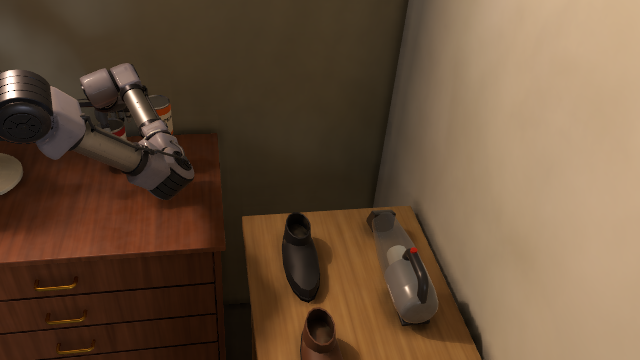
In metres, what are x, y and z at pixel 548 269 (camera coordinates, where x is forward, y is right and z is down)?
(1.037, 0.416, 0.163)

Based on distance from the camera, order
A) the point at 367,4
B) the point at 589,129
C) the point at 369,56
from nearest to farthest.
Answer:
the point at 589,129
the point at 367,4
the point at 369,56

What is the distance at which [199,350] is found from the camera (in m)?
1.678

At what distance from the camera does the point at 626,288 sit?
842mm

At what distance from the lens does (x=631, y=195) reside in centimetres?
82.1

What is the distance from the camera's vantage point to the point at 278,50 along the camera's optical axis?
169.2 cm

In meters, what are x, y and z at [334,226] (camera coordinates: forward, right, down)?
(1.595, 0.041, 0.130)

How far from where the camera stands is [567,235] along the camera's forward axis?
0.976m

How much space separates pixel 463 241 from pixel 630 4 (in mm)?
711

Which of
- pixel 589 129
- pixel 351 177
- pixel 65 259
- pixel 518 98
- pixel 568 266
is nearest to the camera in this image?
pixel 589 129

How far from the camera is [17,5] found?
148.2 centimetres

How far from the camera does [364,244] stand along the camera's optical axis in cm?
154.7

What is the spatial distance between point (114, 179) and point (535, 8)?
1157 millimetres

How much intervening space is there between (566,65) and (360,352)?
735 mm

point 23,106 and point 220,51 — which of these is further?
point 220,51

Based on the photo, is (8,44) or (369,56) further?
(369,56)

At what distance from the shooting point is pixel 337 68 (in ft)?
5.789

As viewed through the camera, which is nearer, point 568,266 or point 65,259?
point 568,266

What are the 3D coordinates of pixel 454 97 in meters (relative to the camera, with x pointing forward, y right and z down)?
(1.393, 0.329, -0.202)

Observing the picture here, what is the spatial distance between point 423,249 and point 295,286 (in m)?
0.385

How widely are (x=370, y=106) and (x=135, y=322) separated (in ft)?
3.193

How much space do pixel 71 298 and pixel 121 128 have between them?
463 millimetres

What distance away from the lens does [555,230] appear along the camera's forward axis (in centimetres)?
100.9
